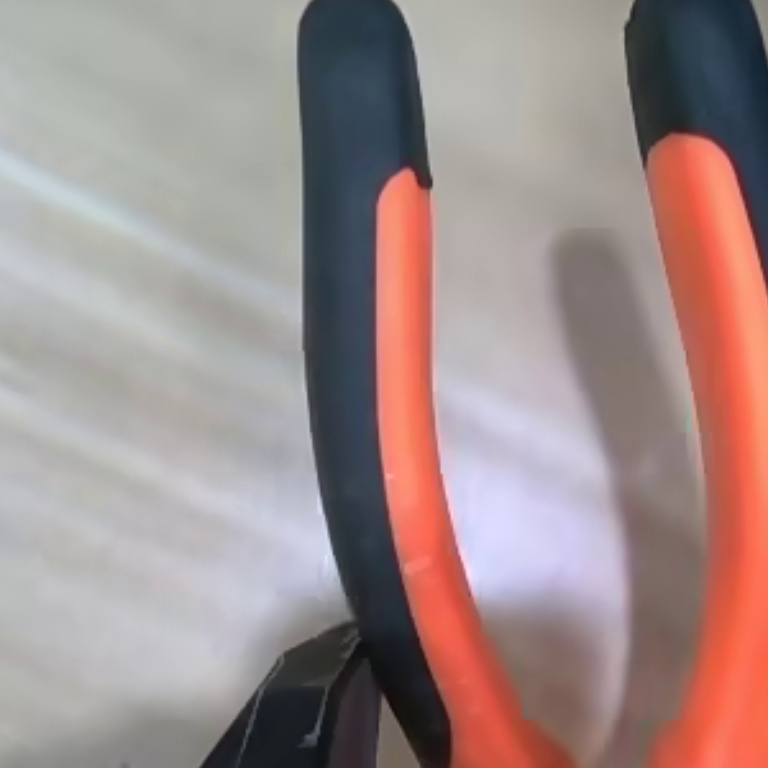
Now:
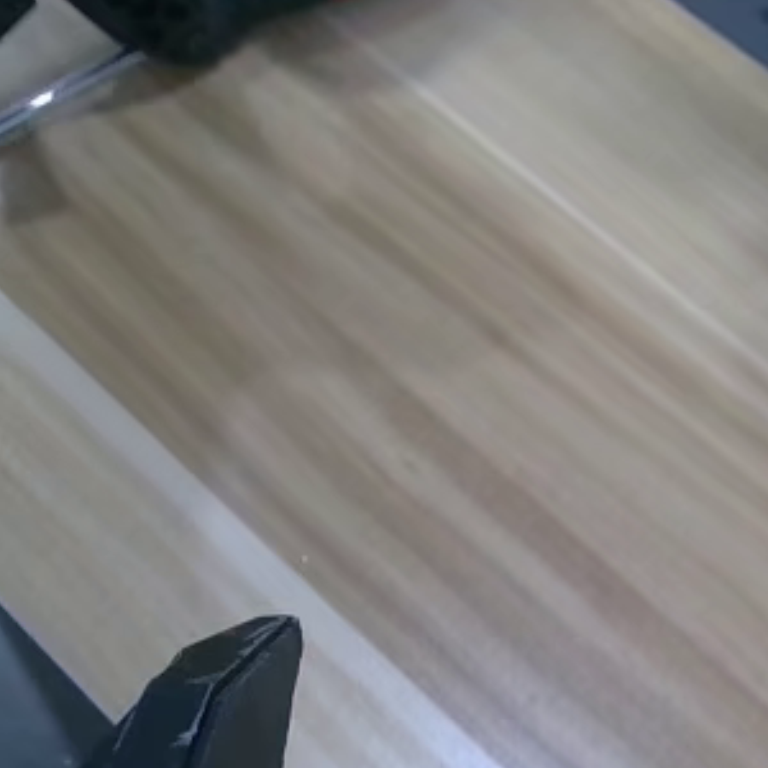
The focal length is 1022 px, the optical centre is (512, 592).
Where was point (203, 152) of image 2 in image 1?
out of view
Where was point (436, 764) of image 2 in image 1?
out of view
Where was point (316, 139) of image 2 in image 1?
out of view
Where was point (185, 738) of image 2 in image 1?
on the gripper
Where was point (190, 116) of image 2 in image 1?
out of view
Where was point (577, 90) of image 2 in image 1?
out of view
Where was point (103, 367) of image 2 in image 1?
out of view
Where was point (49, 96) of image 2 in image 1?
out of view
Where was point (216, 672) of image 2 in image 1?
on the gripper
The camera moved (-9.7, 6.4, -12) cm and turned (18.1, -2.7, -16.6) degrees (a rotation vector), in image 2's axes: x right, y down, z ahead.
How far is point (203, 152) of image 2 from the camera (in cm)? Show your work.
In image 1: out of view, so can't triangulate
Depth by eye ≈ 28.7 cm
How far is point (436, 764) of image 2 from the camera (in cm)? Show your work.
In image 1: out of view, so can't triangulate
Depth by eye ≈ 22.1 cm
